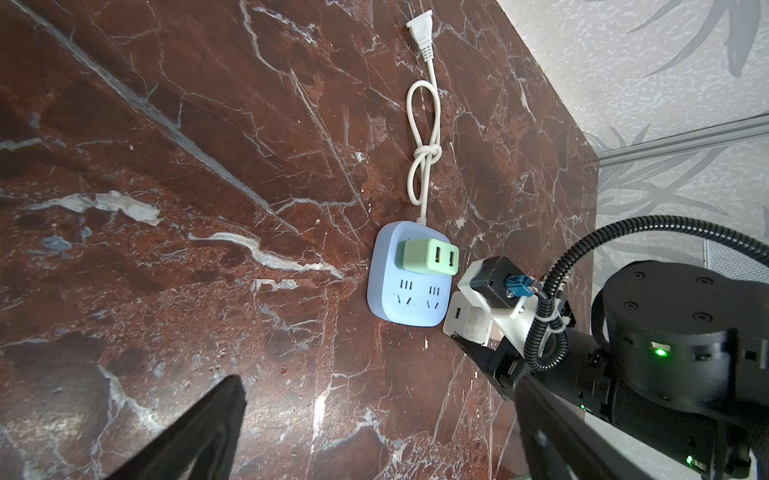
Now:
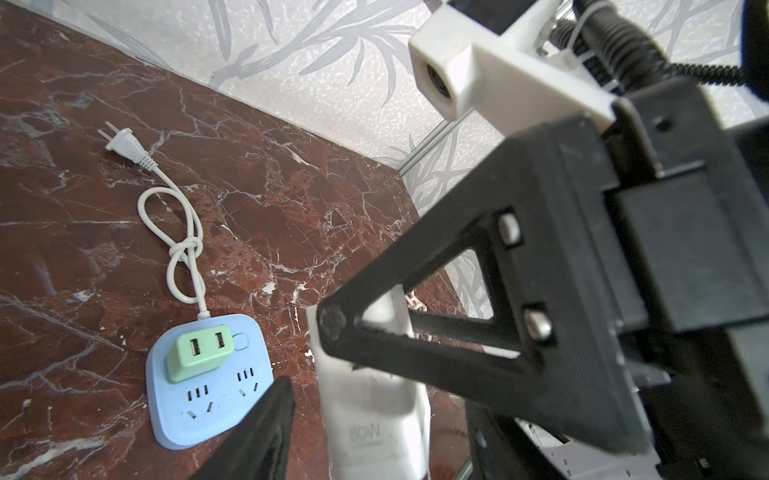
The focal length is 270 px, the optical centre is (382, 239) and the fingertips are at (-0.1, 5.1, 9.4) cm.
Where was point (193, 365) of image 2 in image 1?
[431, 268]
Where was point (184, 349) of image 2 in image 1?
[431, 252]
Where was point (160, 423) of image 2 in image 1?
[381, 291]
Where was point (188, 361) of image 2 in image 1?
[431, 264]
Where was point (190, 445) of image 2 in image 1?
[383, 318]
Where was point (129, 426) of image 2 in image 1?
[356, 277]
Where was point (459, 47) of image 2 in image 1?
out of view
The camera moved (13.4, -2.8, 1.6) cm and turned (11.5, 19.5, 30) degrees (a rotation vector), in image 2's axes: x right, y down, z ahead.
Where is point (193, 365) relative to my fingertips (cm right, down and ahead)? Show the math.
In image 1: (431, 268)
Lens distortion: small
Corrected for the turn = (431, 268) rotated by (-11.5, -19.5, -30) degrees = (365, 316)
Shift in x = 365 − 193 = 172 px
Pixels from centre = 365 − 382 = -17 px
Depth = (focal length × move right − pixels from centre × move ahead) ÷ shift = (270 × 13.4 − (-17) × 1.6) ÷ 172 = (3618 − (-27.2)) ÷ 172 = 3645.2 ÷ 172 = 21.2 cm
Right of the camera ≈ -14.9 cm
Down from the camera ≈ 9.3 cm
From the fingertips = (right, down, depth) − fingertips = (-14.9, 9.3, 21.2) − (-0.1, 5.1, 9.4) = (-14.8, 4.2, 11.8) cm
Between the fingers? no
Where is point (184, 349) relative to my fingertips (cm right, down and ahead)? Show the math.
In image 1: (431, 252)
Lens distortion: small
Corrected for the turn = (431, 252) rotated by (-11.5, -19.5, -30) degrees = (356, 302)
Shift in x = 356 − 184 = 172 px
Pixels from centre = 356 − 382 = -26 px
Depth = (focal length × move right − pixels from centre × move ahead) ÷ shift = (270 × 13.4 − (-26) × 1.6) ÷ 172 = (3618 − (-41.6)) ÷ 172 = 3659.6 ÷ 172 = 21.3 cm
Right of the camera ≈ -15.7 cm
Down from the camera ≈ 8.2 cm
From the fingertips = (right, down, depth) − fingertips = (-15.7, 8.2, 21.3) − (-0.1, 5.1, 9.4) = (-15.6, 3.1, 11.9) cm
Between the fingers? no
